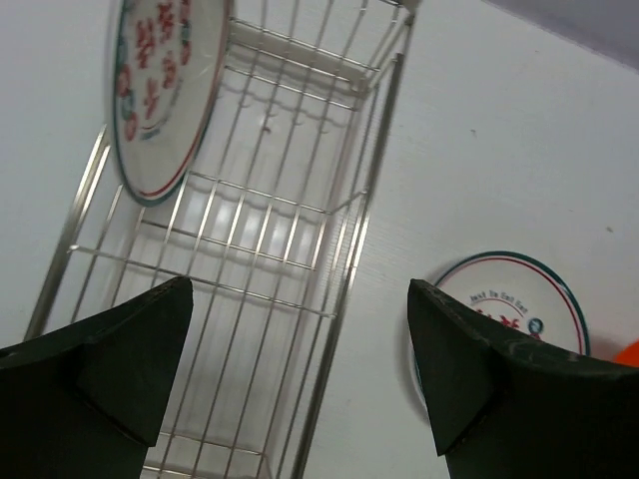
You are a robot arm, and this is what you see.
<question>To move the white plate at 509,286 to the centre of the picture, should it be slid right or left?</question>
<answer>left</answer>
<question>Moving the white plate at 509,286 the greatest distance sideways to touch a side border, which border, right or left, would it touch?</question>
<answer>left</answer>
